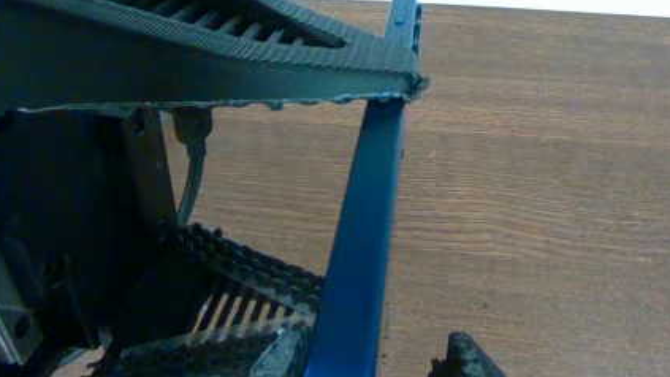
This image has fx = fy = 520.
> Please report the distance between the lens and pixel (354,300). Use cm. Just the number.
7.5
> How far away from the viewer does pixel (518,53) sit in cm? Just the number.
46.5
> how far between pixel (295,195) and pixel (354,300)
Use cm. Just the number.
35.5
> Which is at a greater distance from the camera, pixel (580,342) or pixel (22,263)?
pixel (580,342)
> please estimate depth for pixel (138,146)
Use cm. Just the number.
14.8
